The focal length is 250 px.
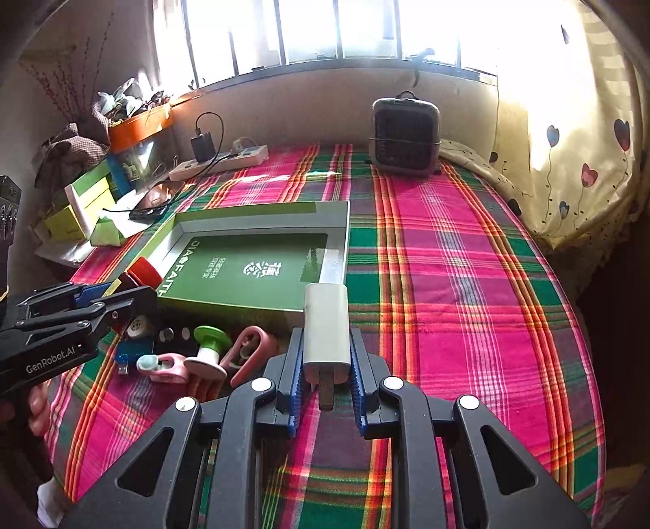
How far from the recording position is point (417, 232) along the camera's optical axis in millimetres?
273

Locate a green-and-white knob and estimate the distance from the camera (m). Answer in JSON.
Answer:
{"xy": [209, 350], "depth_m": 0.163}

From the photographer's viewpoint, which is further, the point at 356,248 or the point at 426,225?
the point at 426,225

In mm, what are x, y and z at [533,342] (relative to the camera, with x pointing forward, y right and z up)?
(156, 185, -61)

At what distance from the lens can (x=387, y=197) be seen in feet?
1.11

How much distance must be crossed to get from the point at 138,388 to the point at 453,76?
2.460ft

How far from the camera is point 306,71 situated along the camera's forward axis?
45.2cm

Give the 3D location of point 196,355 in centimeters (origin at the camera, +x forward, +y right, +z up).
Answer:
(17.7, -10.3, -6.7)

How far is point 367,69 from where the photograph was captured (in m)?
0.42

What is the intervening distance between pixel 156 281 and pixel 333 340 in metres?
0.15

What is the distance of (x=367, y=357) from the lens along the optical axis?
0.09 metres

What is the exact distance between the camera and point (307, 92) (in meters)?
0.49

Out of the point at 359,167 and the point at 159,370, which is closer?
the point at 159,370

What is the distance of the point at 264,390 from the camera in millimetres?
74

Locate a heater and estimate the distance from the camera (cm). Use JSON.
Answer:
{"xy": [406, 138], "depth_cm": 34.4}

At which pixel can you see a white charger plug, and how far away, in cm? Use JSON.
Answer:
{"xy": [326, 326], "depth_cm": 10.3}

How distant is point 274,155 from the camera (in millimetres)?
530

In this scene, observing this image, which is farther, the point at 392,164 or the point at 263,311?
the point at 392,164

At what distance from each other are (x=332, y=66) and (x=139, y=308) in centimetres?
60.2

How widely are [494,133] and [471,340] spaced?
0.51 metres
